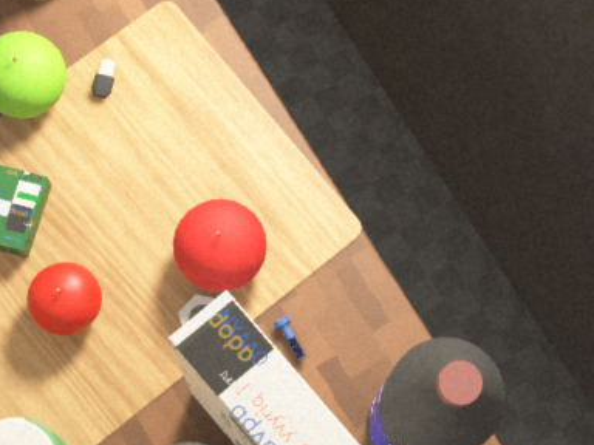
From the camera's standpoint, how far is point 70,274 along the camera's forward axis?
1.220 meters

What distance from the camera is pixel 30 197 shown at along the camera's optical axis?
49.72 inches

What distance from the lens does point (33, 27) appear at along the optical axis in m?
1.335

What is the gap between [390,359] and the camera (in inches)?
49.80

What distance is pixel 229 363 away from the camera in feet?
3.135

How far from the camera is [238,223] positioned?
1.216 metres

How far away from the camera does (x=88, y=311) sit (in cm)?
122.2

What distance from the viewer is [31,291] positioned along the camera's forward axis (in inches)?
48.14

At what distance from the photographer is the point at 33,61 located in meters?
1.250

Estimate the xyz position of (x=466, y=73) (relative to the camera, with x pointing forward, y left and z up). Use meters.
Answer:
(1.752, -0.215, 0.189)
